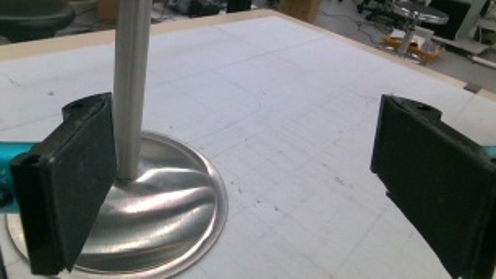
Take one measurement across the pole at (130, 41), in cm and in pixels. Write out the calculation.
True size ≈ 1.7 cm
Opposite edges: (116, 40), (148, 43)
Size in pixels = √((148 − 116)² + (43 − 40)²) = 32 px
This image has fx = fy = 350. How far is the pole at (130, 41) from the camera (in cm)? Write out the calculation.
Distance = focal length × true size / size in pixels = 350 × 1.7 / 32 = 18.6 cm
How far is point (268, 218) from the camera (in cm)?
25.1
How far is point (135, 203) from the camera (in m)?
0.228
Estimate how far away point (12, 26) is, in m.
1.064
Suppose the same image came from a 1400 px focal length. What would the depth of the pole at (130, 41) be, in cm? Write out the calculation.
Distance = focal length × true size / size in pixels = 1400 × 1.7 / 32 = 74.4 cm
